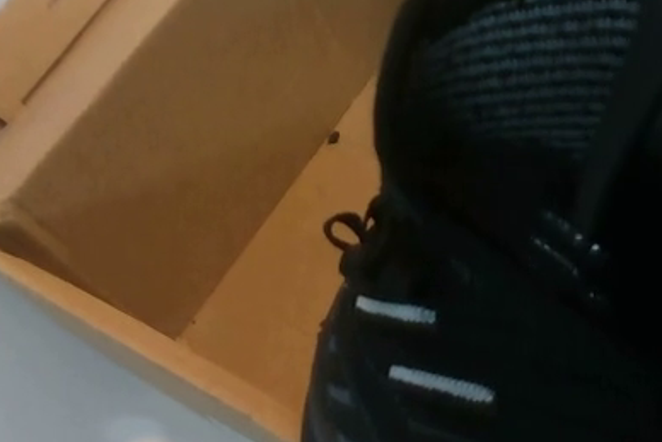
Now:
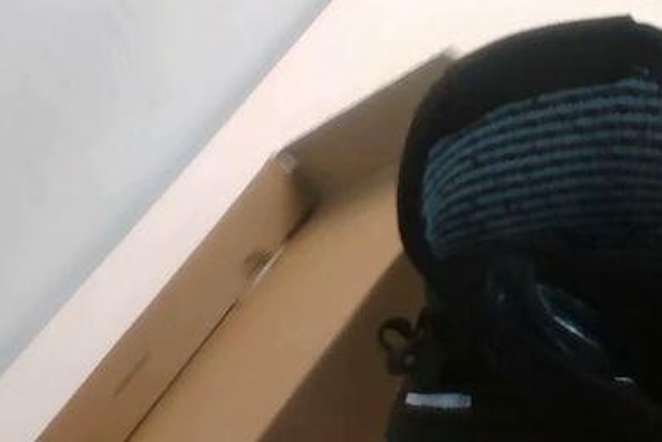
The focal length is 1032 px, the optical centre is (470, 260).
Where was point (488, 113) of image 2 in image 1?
moved
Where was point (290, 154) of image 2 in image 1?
out of view
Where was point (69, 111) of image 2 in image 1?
out of view
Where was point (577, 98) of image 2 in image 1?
moved
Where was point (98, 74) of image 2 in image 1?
out of view
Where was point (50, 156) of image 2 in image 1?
out of view
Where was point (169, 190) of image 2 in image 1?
out of view
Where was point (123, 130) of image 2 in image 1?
out of view
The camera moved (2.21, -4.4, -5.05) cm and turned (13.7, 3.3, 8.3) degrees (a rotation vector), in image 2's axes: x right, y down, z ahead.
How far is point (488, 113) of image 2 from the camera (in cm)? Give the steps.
In image 1: it moved, so can't triangulate
Estimated depth ≈ 16.8 cm
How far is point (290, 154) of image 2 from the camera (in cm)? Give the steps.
In image 1: out of view, so can't triangulate
Estimated depth ≈ 67.2 cm
